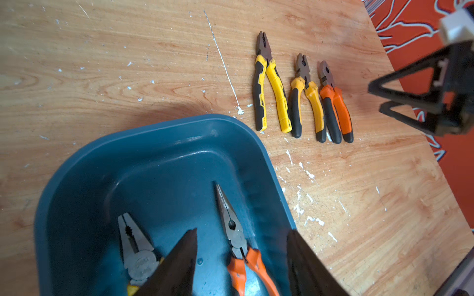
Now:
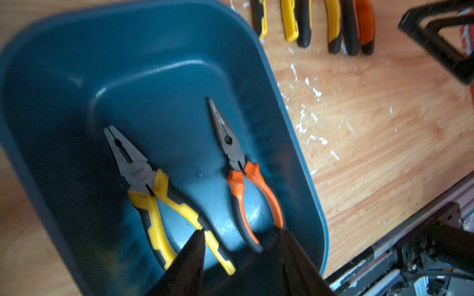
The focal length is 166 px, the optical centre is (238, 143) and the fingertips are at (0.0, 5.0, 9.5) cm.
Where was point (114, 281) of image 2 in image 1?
out of view
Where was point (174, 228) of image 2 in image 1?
out of view
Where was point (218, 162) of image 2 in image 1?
[221, 248]
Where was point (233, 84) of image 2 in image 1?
[237, 170]
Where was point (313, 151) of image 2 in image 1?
[312, 233]
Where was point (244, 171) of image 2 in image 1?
[246, 259]
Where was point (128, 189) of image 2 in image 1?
[129, 283]
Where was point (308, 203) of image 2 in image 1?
out of view
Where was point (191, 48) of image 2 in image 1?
[205, 142]
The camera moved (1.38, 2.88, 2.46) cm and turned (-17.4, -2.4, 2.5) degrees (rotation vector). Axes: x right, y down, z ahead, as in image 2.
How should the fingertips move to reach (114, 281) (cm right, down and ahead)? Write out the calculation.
Match in image 1: out of view, so can't triangulate
Depth by eye ≈ 11.2 cm
Right of the camera ≈ -8.4 cm
Down from the camera ≈ 8.7 cm
From the fingertips = (right, down, depth) - fingertips = (-8.4, 8.7, 11.2) - (0.0, 5.0, 9.5) = (-8.4, 3.7, 1.7) cm
Between the fingers? no
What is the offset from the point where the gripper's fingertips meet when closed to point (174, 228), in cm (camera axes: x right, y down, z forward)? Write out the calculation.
Match in image 1: out of view, so can't triangulate
Depth by eye ≈ 16.6 cm
Right of the camera ≈ -6.5 cm
Down from the camera ≈ 8.0 cm
From the fingertips = (right, down, depth) - fingertips = (-6.5, 8.0, 16.6) - (0.0, 5.0, 9.5) = (-6.5, 3.0, 7.1) cm
Between the fingers? no
